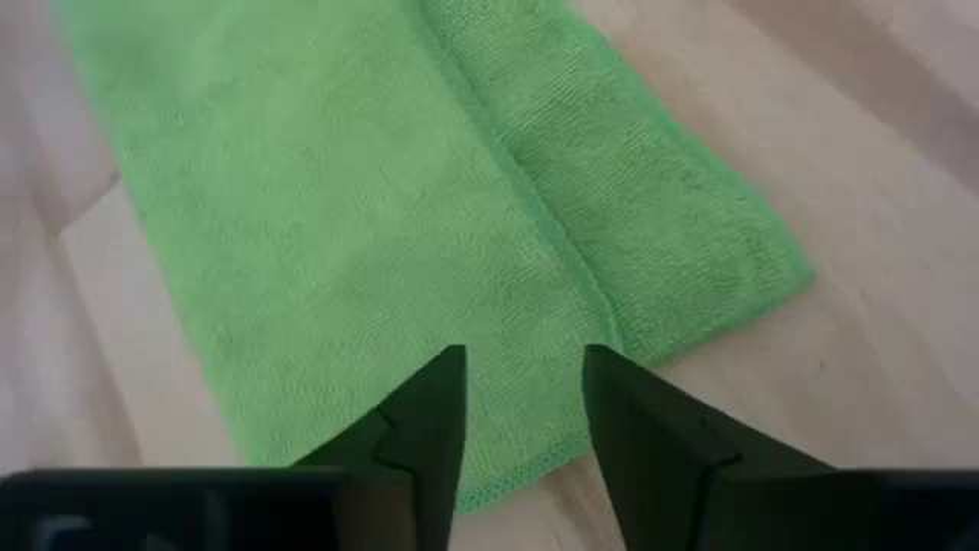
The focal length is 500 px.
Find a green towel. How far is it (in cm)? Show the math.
Pixel: (416, 176)
Endpoints: (173, 295), (645, 91)
Size in pixels = √((645 − 173)² + (295 − 91)²) = 514 px
Physical size ≈ 18.0 cm
Distance = focal length × physical size ÷ size in pixels = 500 × 18.0 ÷ 514 = 17.5 cm
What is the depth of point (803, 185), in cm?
13.3
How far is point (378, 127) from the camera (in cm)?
17.1
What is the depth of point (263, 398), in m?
0.167
